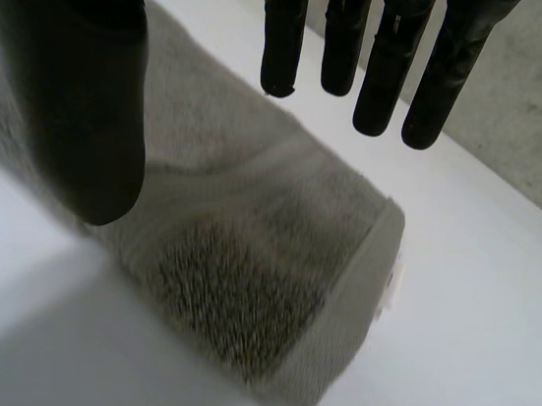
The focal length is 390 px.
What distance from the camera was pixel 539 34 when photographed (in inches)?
20.44

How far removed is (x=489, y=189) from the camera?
0.554 m

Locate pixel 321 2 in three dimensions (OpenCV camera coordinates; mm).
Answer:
(85, -341, 641)

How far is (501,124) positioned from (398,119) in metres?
0.166

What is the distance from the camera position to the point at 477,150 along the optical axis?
2.007 ft

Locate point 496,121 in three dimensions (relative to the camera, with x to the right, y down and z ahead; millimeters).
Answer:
(349, -126, 583)

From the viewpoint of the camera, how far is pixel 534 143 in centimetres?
57.0

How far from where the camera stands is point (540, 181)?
0.585 meters

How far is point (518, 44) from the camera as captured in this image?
0.534 meters

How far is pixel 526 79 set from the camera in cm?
54.5

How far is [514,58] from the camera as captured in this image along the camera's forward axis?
1.779 feet

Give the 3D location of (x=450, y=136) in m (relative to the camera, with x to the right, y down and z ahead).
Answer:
(0.292, -0.109, 0.620)

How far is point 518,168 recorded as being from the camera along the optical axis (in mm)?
593

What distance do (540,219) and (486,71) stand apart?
9.38 inches
